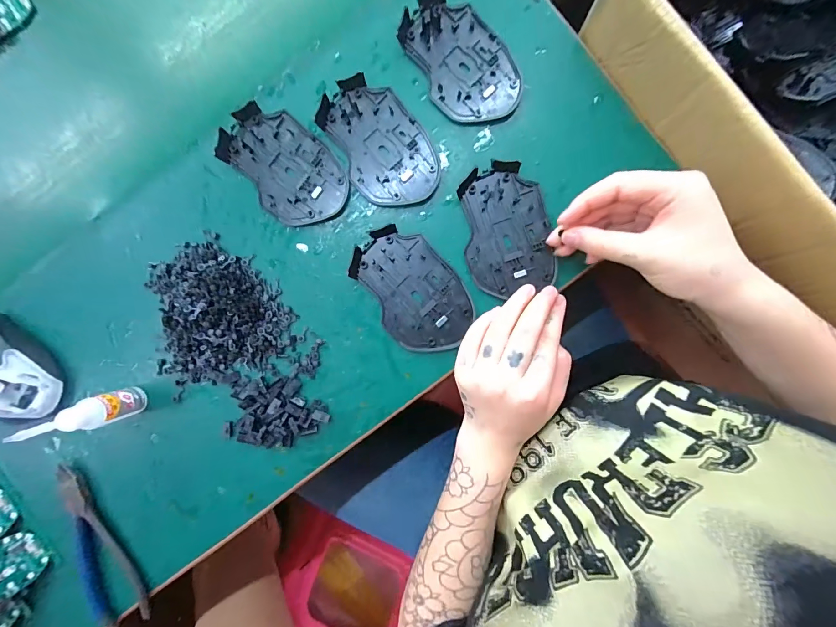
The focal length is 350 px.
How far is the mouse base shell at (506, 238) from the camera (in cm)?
29.5
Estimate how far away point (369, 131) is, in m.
0.29
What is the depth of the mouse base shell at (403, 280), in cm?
29.9
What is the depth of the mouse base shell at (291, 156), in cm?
30.3
